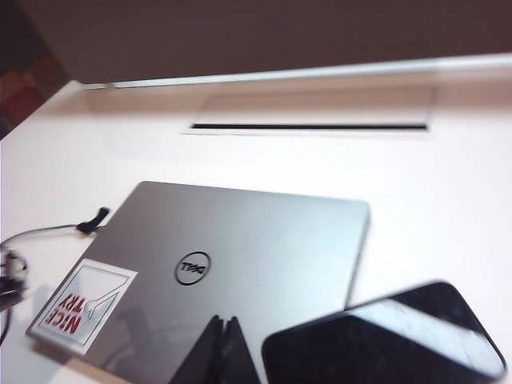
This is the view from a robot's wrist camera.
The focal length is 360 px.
Estimate how far the phone sits to the left or right of the gripper tips.
=> right by 9.8 centimeters
Going 20 centimeters along the direction the fingers point: short of the phone still?
=> no
on the wrist cam picture how far up or down is the phone from where the fingers aim
=> down by 15.7 centimeters
